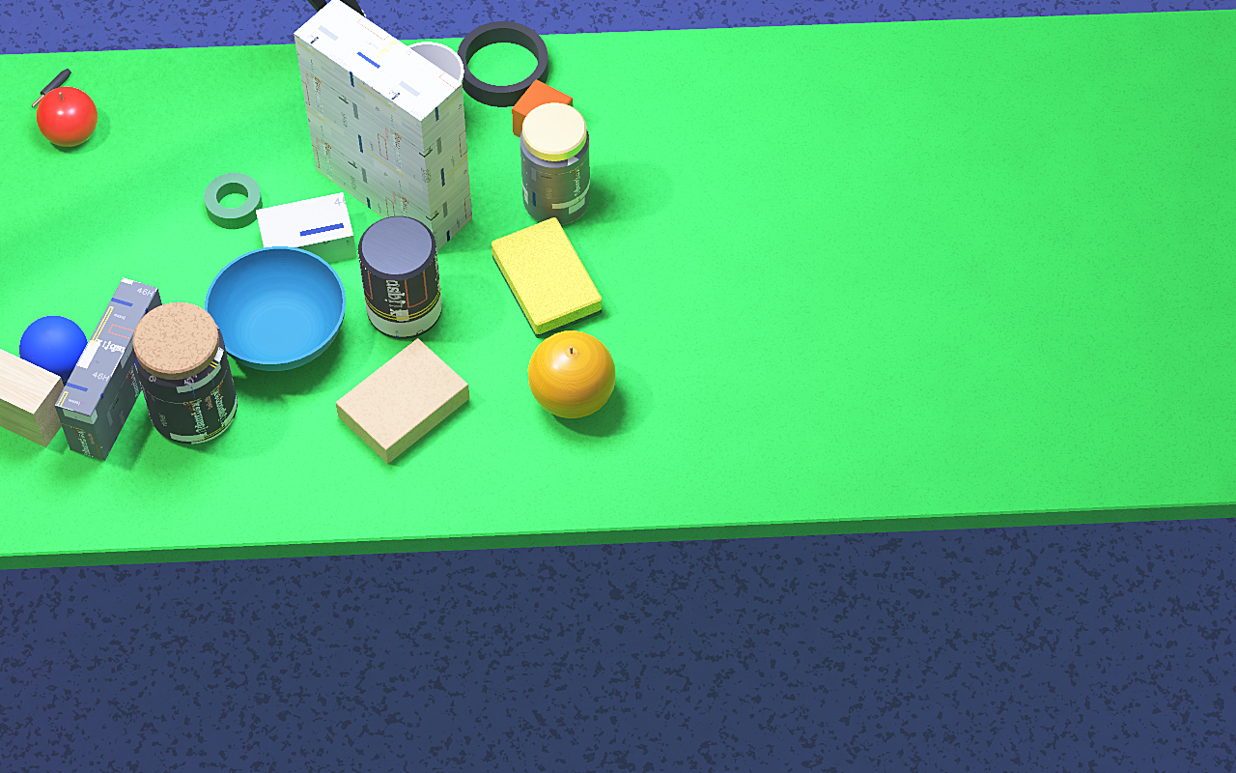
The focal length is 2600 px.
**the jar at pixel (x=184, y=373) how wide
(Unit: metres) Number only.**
0.08

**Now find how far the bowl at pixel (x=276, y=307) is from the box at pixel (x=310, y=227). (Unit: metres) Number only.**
0.09

